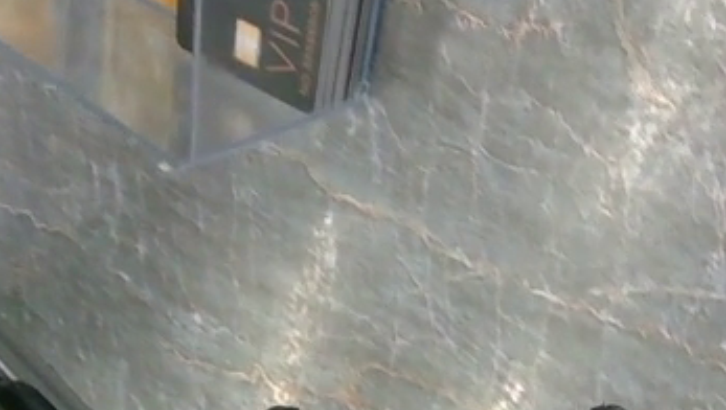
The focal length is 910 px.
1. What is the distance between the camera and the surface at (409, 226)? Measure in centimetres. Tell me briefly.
The surface at (409, 226) is at a depth of 26.2 centimetres.
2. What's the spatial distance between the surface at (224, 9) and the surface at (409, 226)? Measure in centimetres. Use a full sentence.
The distance from the surface at (224, 9) to the surface at (409, 226) is 7.7 centimetres.
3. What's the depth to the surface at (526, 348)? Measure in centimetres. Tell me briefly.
The scene depth at the surface at (526, 348) is 24.6 centimetres.
